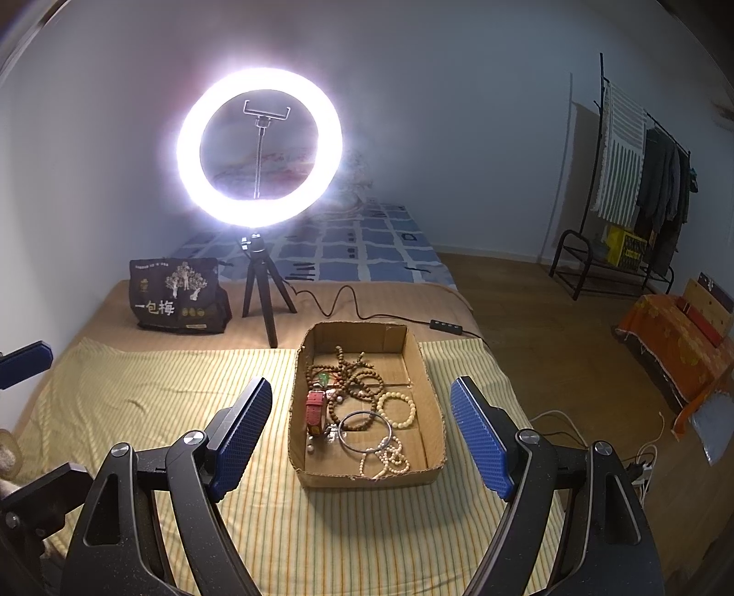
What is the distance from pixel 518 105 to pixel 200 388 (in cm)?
210.3

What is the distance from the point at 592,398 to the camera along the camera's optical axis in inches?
30.03

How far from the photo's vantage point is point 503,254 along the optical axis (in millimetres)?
1853

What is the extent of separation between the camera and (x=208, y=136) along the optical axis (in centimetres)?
33.3

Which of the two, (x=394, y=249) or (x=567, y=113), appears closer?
(x=394, y=249)

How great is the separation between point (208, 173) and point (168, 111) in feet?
2.514

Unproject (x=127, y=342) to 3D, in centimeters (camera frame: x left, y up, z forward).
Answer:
(50.2, -8.1, 44.9)

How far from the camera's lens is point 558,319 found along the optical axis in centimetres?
122.2

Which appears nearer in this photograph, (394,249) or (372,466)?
(372,466)

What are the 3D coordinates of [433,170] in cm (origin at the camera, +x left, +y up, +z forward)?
(-44.6, 82.5, 155.9)

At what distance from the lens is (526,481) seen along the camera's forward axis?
5.1cm

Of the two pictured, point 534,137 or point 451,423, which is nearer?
point 451,423

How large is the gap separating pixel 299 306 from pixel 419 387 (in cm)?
34.0

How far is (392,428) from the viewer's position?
0.350 metres

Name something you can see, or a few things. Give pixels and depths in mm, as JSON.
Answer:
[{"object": "cardboard box", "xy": [367, 479], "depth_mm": 245}]

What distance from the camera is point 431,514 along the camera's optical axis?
25.7 centimetres

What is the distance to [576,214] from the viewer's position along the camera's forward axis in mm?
1637

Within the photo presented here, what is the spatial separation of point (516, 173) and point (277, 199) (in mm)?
1768
